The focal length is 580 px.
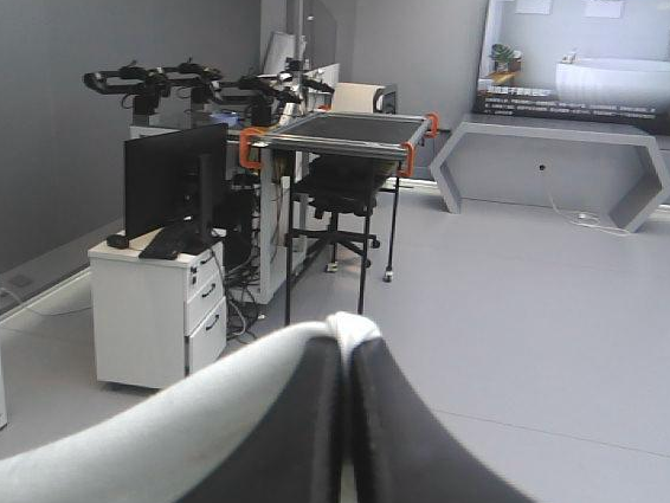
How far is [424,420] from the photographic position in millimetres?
87

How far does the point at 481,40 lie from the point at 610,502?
153.05 inches

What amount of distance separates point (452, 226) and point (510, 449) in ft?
9.18

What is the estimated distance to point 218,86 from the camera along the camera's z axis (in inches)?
116.47

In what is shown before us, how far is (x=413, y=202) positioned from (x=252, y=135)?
2.86m

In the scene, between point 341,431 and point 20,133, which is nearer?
point 341,431

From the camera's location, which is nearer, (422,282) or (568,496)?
(568,496)

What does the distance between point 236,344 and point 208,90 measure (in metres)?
1.31

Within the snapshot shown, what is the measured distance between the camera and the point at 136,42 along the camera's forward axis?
3697 mm

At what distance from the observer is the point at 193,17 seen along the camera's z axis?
4327mm

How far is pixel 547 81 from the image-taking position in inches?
192.12

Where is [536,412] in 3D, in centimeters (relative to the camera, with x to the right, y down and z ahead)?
(86.2, 68.6, 255.1)

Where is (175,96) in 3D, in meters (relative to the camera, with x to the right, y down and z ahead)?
(-0.837, -0.817, 3.051)

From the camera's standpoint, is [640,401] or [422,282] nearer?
[640,401]

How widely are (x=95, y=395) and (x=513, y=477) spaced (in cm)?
168.7

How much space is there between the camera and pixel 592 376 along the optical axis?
2.86m

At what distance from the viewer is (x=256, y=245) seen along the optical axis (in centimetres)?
331.8

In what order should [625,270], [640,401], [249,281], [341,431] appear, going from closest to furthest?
[341,431], [640,401], [249,281], [625,270]

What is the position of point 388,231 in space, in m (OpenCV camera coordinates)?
(0.419, -0.157, 4.542)

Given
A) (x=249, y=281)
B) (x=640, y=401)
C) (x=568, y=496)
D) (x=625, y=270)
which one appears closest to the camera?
(x=568, y=496)

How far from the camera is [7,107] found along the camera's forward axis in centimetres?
280.1

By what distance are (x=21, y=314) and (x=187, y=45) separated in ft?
7.54

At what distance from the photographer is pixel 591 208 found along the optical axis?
5.21 meters
